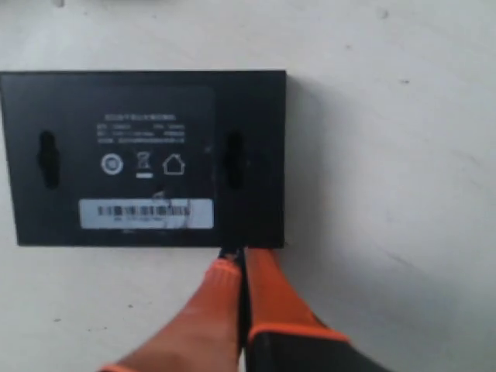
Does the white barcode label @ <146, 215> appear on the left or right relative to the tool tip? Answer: Left.
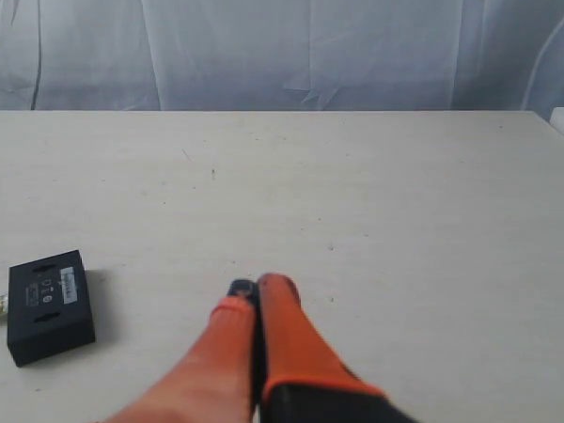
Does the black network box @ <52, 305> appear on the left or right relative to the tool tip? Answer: Left.
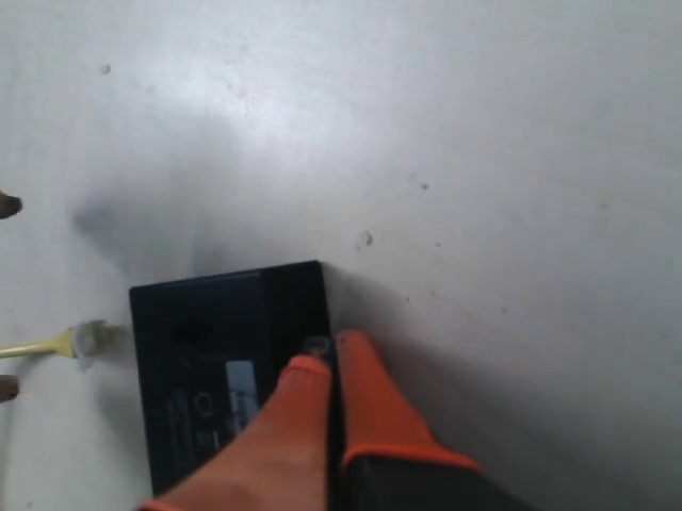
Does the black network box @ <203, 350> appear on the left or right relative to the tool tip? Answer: Left.
